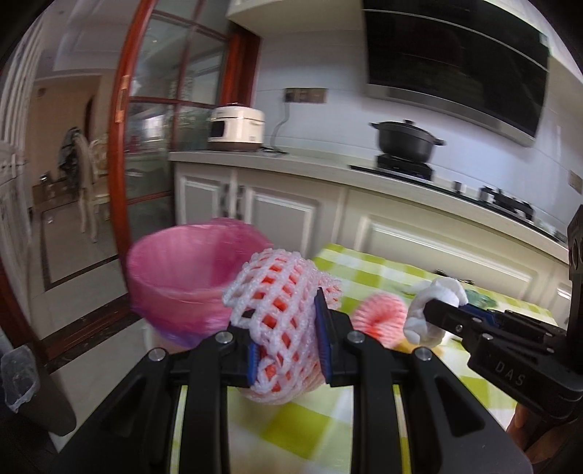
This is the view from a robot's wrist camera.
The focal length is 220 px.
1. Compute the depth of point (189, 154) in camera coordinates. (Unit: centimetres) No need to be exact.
~79 centimetres
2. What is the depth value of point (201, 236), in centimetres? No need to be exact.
~44 centimetres
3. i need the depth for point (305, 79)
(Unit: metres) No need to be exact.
~1.03 metres
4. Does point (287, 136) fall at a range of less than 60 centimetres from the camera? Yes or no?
no
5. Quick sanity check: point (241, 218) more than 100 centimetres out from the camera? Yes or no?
no
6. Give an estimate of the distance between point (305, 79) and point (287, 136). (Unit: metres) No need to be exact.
~0.36 metres
